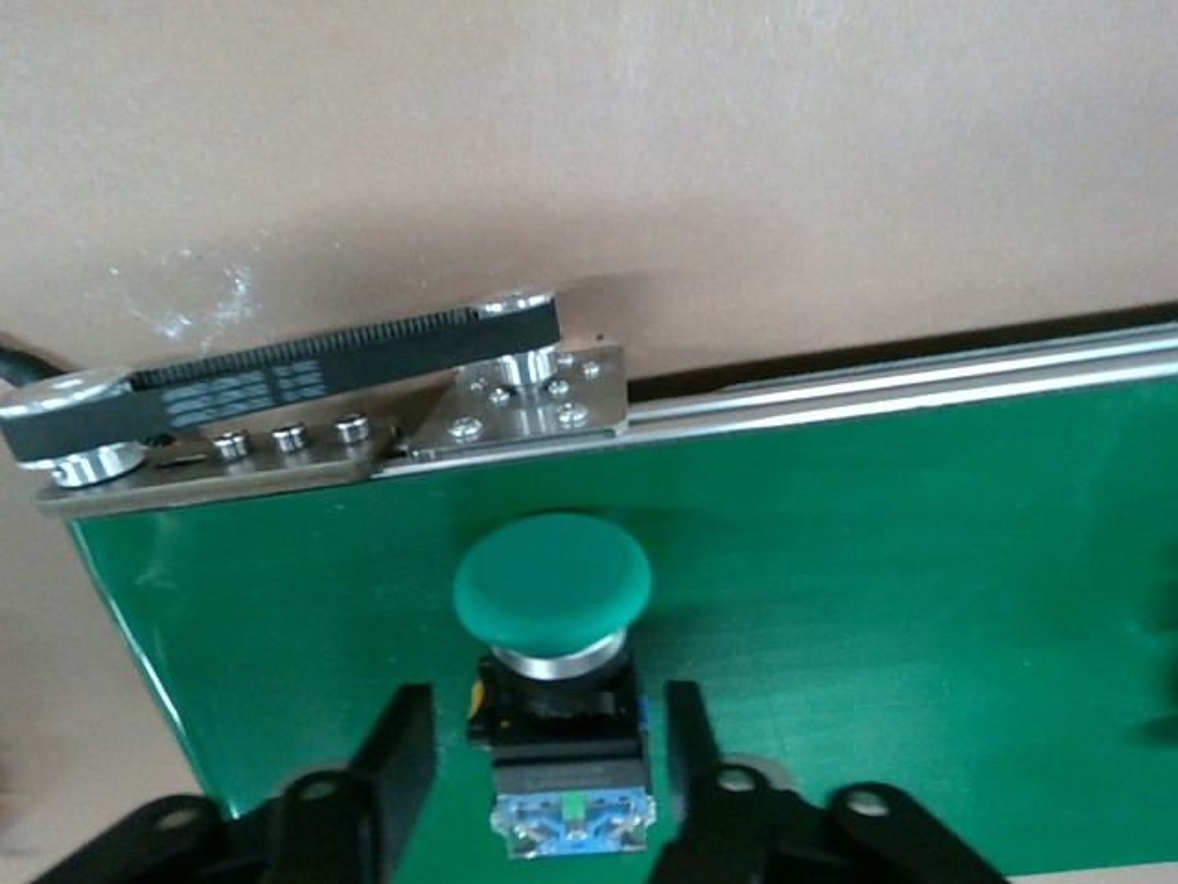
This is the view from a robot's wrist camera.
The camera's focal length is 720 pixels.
Query: how wide the green-capped button is?
Result: 0.041 m.
Query: Range to the green-capped button?
Result: 0.147 m.
